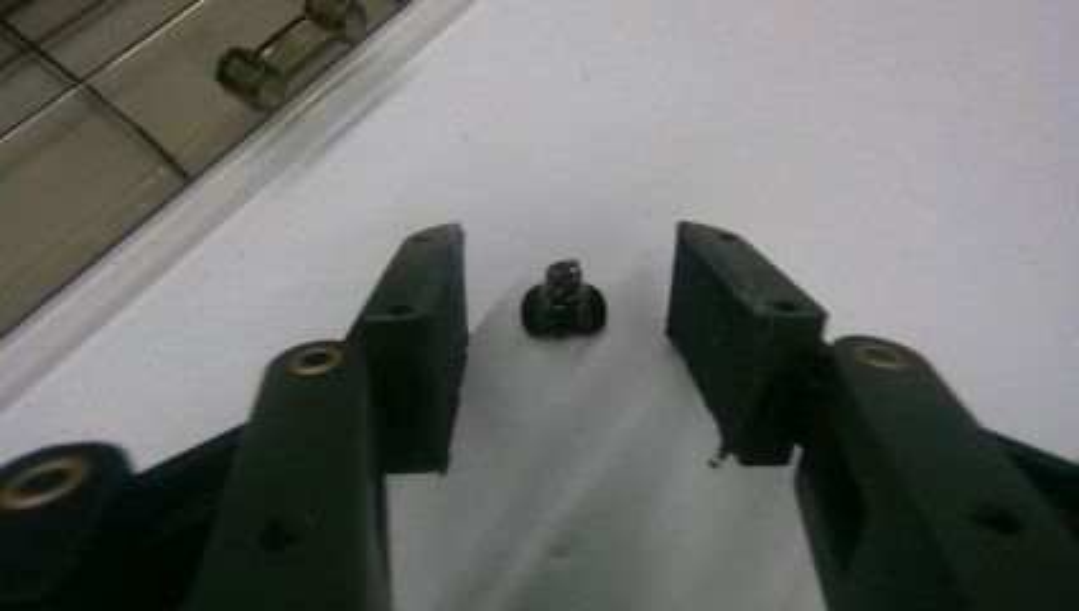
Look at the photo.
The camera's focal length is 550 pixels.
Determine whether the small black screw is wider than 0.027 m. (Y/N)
N

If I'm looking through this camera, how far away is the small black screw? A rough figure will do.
0.11 m

